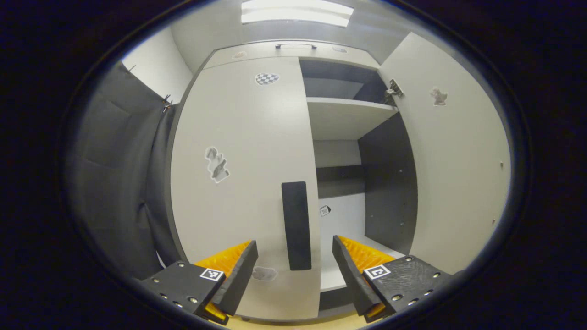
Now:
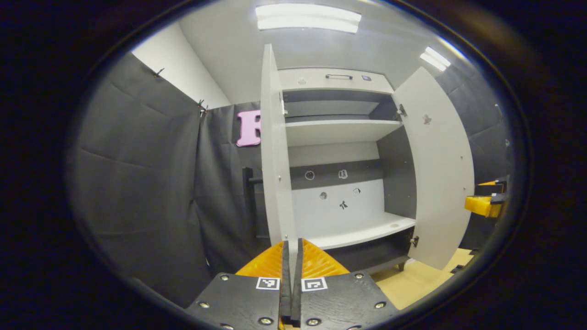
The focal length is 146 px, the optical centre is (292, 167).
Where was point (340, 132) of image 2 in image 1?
hidden
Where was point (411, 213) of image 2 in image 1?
[403, 245]
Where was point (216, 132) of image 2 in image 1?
[170, 129]
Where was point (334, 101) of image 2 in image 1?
hidden
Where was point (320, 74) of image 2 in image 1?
[271, 45]
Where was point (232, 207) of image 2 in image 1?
hidden
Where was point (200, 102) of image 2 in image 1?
[165, 98]
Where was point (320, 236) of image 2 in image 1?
hidden
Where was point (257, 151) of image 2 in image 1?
hidden
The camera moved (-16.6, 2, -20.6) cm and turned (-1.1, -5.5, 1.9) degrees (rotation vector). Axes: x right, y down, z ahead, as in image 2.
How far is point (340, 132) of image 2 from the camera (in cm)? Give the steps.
Same point in image 1: hidden, so can't triangulate
Depth ≈ 54.8 cm
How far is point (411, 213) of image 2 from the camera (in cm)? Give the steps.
Same point in image 1: (403, 245)
Lens distortion: too large to triangulate
Depth ≈ 44.9 cm
